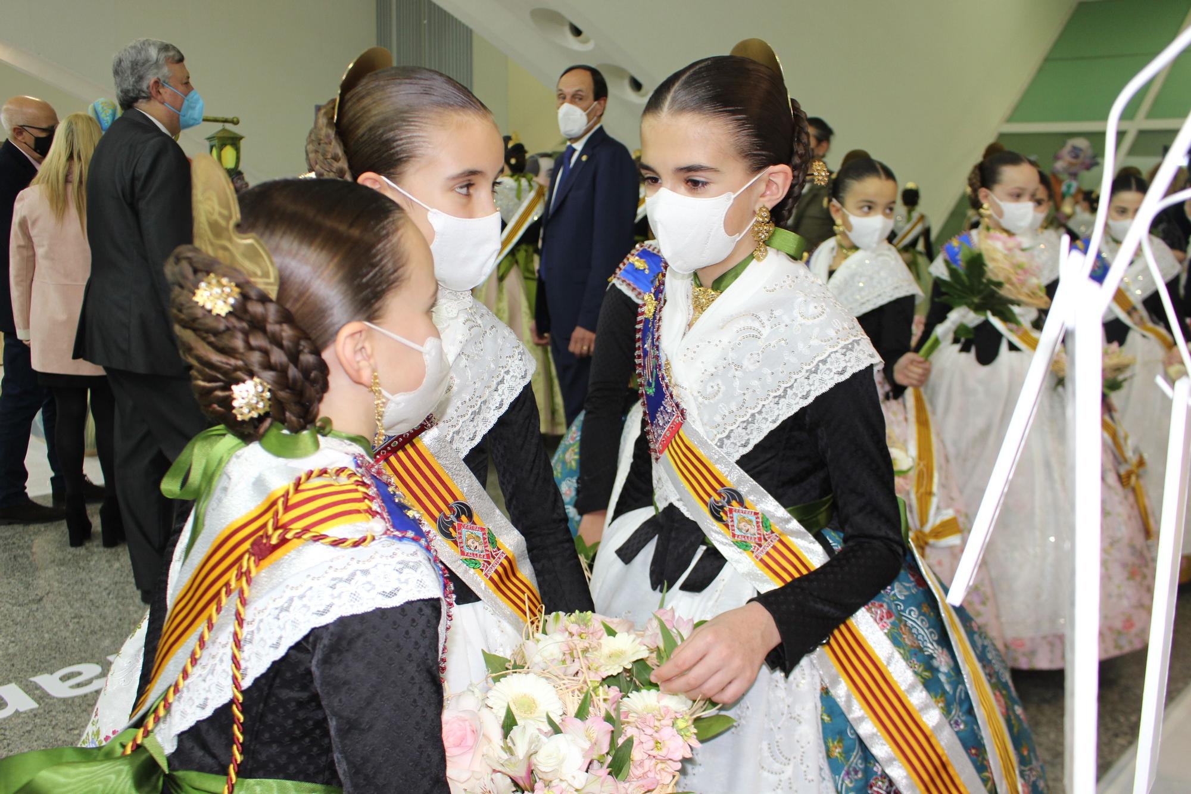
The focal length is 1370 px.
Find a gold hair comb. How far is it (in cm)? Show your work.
Location: (225, 227)
Edge pixels: (190, 161), (274, 298)
Apparent span = sqrt((274 - 190)^2 + (298 - 161)^2) = 161 px
True span ≈ 11.5 cm
Depth = focal length * true span / apparent span = 1370 * 11.5 / 161 = 97.9 cm
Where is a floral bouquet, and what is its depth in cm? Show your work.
Location: (576, 712)
Edge pixels: (443, 740), (729, 716)
Apparent span = sqrt((729 - 443)^2 + (740 - 716)^2) = 287 px
True span ≈ 23.4 cm
Depth = focal length * true span / apparent span = 1370 * 23.4 / 287 = 111.7 cm
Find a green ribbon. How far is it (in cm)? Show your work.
Location: (223, 447)
Edge pixels: (161, 488), (363, 438)
Apparent span = sqrt((363 - 161)^2 + (488 - 438)^2) = 208 px
True span ≈ 15.7 cm
Depth = focal length * true span / apparent span = 1370 * 15.7 / 208 = 103.4 cm
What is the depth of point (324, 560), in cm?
96.9
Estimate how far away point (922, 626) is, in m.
1.388
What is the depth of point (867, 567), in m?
1.315
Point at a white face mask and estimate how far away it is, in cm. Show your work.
Location: (461, 246)
Edge pixels: (386, 177), (487, 277)
Apparent span = sqrt((487 - 386)^2 + (277 - 177)^2) = 142 px
True span ≈ 13.9 cm
Depth = focal length * true span / apparent span = 1370 * 13.9 / 142 = 134.1 cm
